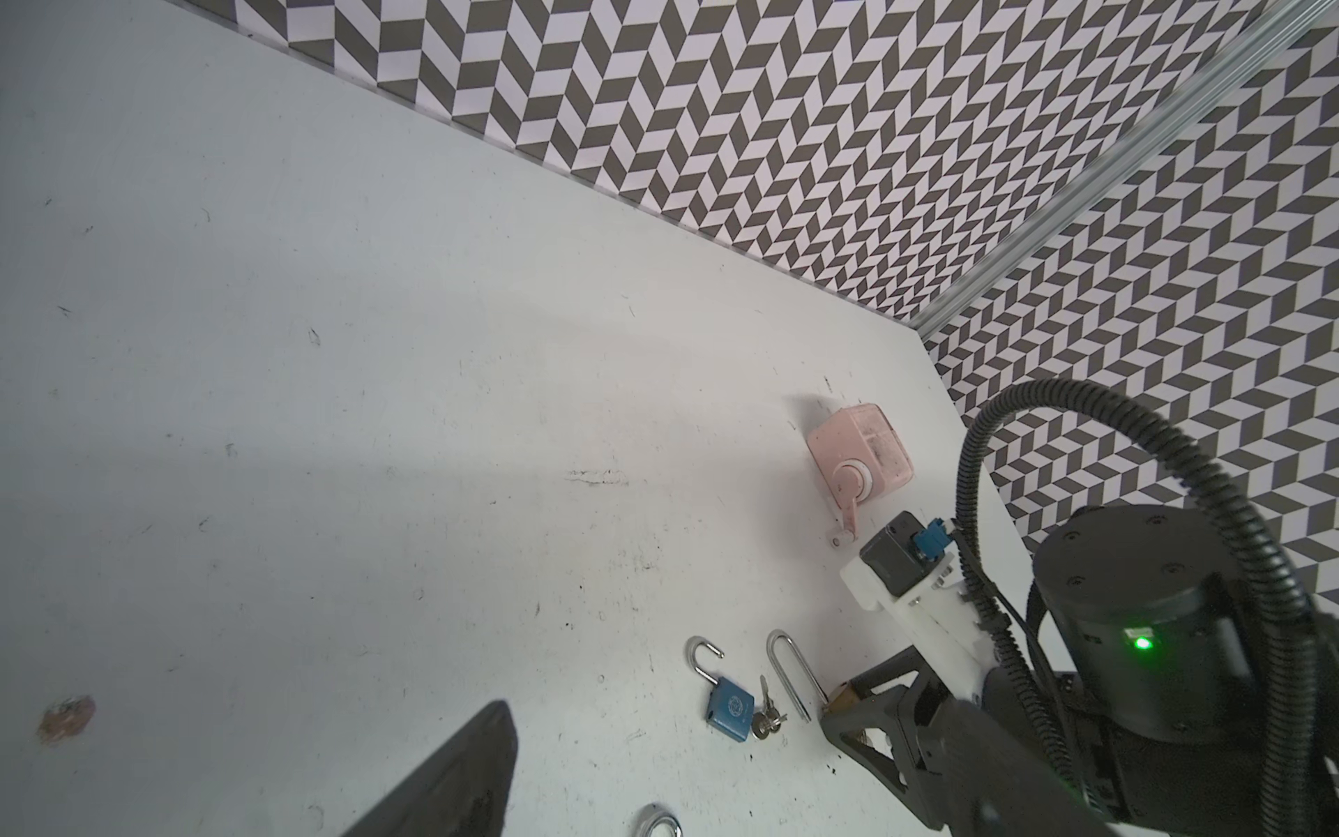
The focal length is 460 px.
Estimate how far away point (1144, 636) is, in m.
0.16
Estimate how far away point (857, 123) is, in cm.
48.2
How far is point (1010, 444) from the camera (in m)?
0.72
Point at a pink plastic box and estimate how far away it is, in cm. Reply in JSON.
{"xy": [858, 452], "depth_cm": 40.2}
